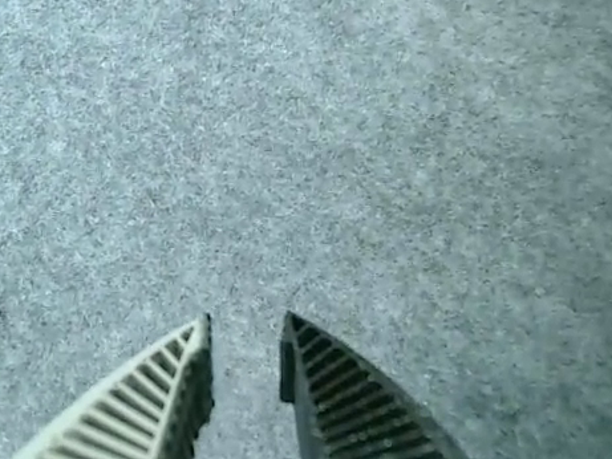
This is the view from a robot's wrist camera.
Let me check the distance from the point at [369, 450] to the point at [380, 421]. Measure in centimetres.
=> 0.6 centimetres.
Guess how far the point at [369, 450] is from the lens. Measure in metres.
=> 0.089 metres.
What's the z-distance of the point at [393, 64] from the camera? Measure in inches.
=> 9.2 inches.
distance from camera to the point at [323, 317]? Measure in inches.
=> 8.4 inches.
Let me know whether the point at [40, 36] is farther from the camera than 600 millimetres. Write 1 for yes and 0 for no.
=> 0
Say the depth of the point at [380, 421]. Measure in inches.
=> 3.7 inches.
